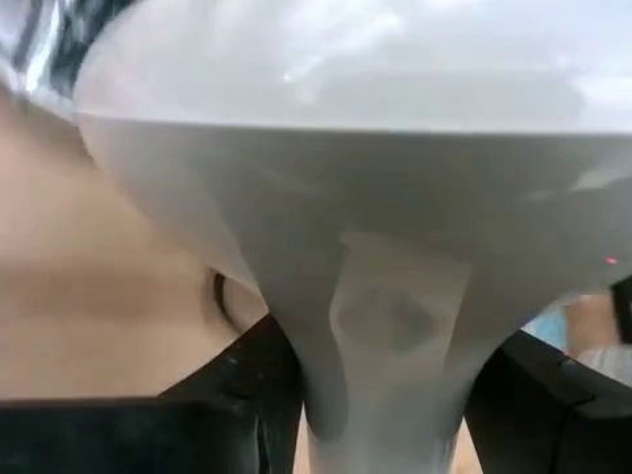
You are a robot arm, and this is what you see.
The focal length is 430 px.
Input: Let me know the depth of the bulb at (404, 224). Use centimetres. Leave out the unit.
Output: 5.1
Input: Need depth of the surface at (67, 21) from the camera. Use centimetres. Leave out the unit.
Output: 14.5
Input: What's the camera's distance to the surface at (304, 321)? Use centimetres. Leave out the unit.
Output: 6.9
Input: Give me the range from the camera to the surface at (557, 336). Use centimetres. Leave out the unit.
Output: 27.4
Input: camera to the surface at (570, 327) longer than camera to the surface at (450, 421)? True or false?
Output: true
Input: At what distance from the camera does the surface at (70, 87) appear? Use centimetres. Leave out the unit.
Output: 14.0
